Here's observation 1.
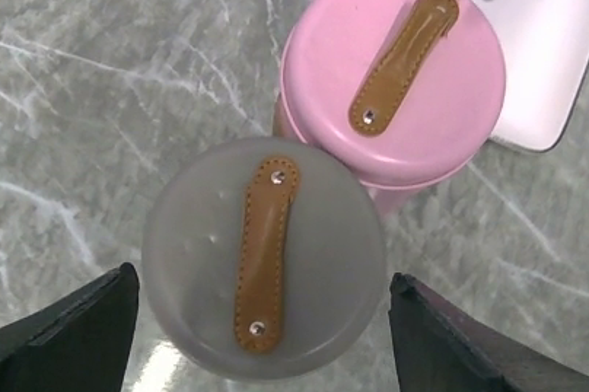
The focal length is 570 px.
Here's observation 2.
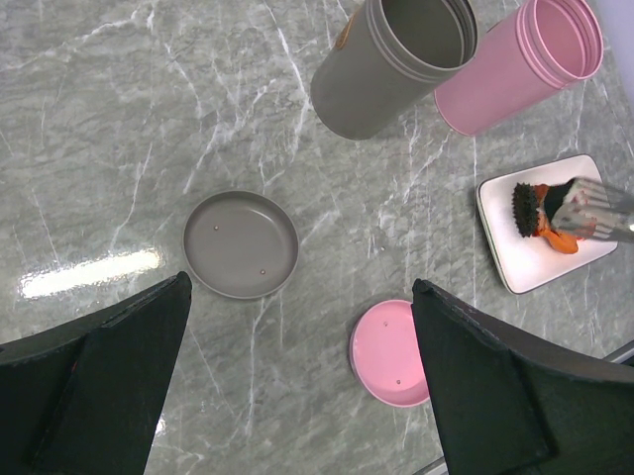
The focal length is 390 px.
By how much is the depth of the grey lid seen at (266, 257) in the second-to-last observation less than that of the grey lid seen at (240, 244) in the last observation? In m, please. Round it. 0.16 metres.
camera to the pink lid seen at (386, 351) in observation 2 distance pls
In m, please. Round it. Approx. 0.43 metres.
